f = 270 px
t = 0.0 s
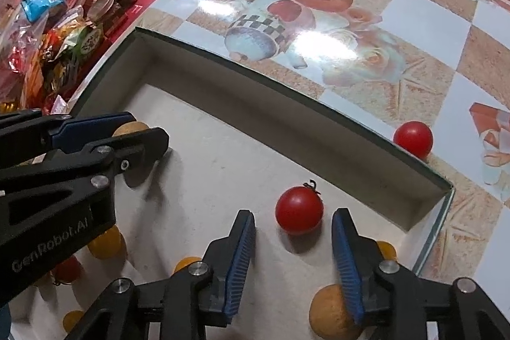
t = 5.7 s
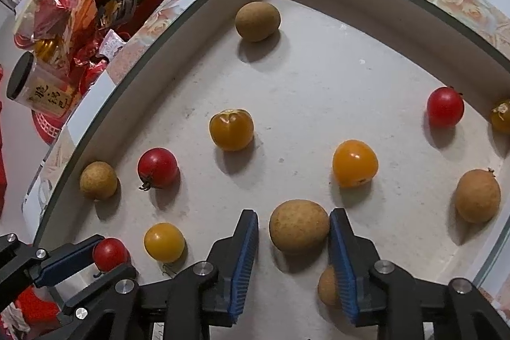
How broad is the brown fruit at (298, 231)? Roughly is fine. 26 mm
